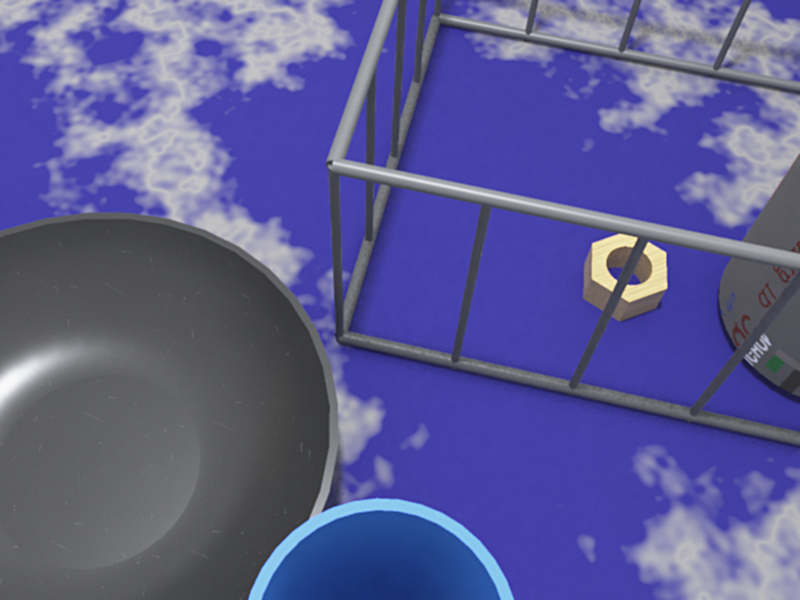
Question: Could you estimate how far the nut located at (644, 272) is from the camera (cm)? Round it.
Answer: I'd estimate 40 centimetres.

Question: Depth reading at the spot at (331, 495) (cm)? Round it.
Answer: I'd estimate 35 centimetres.

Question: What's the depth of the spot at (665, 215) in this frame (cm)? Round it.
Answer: Roughly 42 centimetres from the viewpoint.

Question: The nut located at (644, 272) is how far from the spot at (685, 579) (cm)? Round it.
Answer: The distance is about 13 centimetres.

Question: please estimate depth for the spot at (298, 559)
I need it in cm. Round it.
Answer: Depth: 23 centimetres.

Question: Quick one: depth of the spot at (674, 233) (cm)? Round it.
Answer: 27 centimetres, roughly.

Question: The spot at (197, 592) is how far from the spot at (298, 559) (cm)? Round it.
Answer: Roughly 10 centimetres.

